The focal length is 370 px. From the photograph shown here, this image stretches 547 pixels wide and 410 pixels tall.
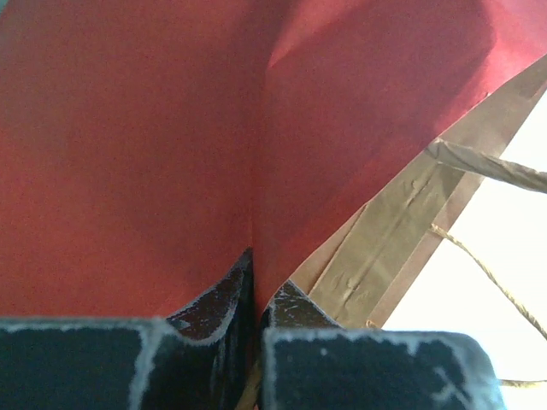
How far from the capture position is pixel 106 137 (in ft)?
0.766

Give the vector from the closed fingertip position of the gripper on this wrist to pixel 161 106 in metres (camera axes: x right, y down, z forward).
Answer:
(-0.066, -0.080, 0.083)

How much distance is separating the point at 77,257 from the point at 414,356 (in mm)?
247

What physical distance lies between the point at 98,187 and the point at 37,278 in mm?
71

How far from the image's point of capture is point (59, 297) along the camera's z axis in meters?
0.235

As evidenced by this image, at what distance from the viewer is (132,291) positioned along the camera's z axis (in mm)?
235

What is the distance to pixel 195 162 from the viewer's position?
0.238 m

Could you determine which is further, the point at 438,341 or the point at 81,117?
the point at 81,117

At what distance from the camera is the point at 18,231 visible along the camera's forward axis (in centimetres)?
23.7

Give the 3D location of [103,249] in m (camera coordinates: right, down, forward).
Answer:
(-0.109, 0.029, 0.236)

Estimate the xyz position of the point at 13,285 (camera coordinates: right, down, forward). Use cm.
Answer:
(-16.9, 5.2, 23.7)

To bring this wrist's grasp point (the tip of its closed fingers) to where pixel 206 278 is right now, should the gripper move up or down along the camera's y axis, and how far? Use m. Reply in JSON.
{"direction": "down", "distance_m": 0.030}

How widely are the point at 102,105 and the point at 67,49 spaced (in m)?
0.039

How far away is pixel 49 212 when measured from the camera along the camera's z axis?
0.236 meters

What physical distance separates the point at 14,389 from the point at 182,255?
0.707 feet

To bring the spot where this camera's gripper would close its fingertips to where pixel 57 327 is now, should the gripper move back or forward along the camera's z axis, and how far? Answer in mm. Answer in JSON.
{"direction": "back", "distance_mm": 115}

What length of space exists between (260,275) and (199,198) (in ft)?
0.460

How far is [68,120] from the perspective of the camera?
9.14 inches

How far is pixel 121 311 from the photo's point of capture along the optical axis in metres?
0.233

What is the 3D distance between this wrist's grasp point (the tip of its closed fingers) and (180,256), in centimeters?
10.9

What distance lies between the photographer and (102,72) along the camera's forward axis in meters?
0.229

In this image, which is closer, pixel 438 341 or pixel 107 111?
pixel 438 341

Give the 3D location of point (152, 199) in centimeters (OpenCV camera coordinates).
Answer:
(-7.8, -0.4, 23.9)

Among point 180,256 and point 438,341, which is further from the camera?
point 180,256

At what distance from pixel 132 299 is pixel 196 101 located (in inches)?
5.19
